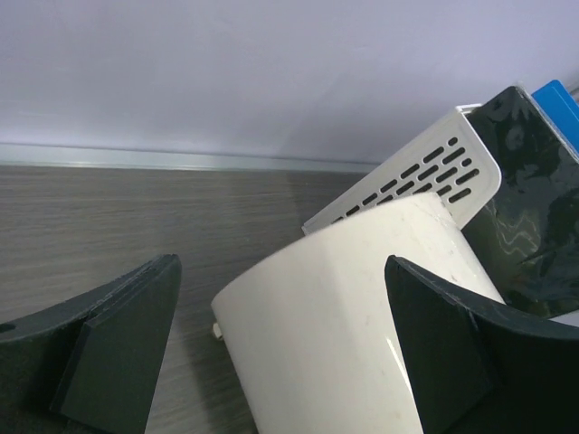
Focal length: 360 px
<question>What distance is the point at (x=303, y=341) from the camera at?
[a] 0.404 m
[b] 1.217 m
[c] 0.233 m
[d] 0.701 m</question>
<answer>[c]</answer>
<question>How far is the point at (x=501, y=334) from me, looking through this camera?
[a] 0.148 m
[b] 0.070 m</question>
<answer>[b]</answer>
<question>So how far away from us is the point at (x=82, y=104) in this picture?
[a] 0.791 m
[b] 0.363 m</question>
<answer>[b]</answer>
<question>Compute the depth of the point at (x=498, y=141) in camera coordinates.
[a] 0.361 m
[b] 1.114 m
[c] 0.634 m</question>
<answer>[a]</answer>
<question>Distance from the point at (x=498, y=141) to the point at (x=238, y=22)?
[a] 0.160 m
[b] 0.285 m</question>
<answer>[b]</answer>
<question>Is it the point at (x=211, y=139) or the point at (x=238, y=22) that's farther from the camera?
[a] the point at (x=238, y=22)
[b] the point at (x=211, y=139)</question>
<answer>[b]</answer>
